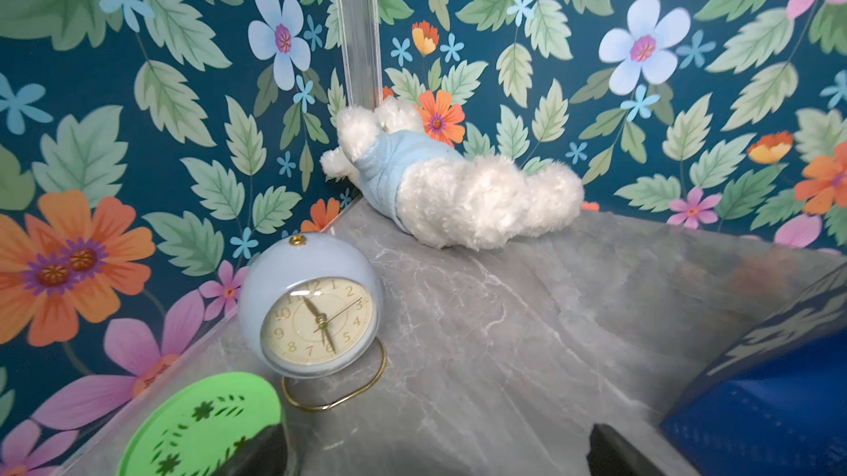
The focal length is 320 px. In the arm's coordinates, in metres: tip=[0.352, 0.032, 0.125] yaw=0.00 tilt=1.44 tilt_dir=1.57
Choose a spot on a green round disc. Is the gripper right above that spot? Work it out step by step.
Green round disc: at (194, 442)
Spot straight below the gripper: below the picture
Error right in the picture: about -0.118 m
Error up in the picture: about 0.031 m
Picture right, in the arm's axes = (cos(yaw), sin(yaw)) = (cos(0.00), sin(0.00)) = (1.000, 0.000)
Picture up, in the arm's axes = (-sin(yaw), cos(yaw)) = (0.000, 1.000)
Move = error right * picture right + error up * picture up = -0.118 * (1.000, 0.000) + 0.031 * (0.000, 1.000) = (-0.118, 0.031) m
Goal = tip + move = (0.352, 0.032) + (-0.118, 0.031) = (0.234, 0.063) m
Length of the move = sqrt((-0.118)^2 + 0.031^2) = 0.122 m
Lined up (within 0.02 m)? 0.122 >= 0.02, so no
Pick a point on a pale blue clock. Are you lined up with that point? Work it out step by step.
Pale blue clock: at (312, 318)
Spot straight below the gripper: below the picture
Error right in the picture: about -0.082 m
Error up in the picture: about 0.100 m
Picture right, in the arm's axes = (cos(yaw), sin(yaw)) = (cos(0.00), sin(0.00)) = (1.000, 0.000)
Picture up, in the arm's axes = (-sin(yaw), cos(yaw)) = (0.000, 1.000)
Move = error right * picture right + error up * picture up = -0.082 * (1.000, 0.000) + 0.100 * (0.000, 1.000) = (-0.082, 0.100) m
Goal = tip + move = (0.352, 0.032) + (-0.082, 0.100) = (0.270, 0.132) m
Length of the move = sqrt((-0.082)^2 + 0.100^2) = 0.129 m
Lined up (within 0.02 m)? 0.129 >= 0.02, so no
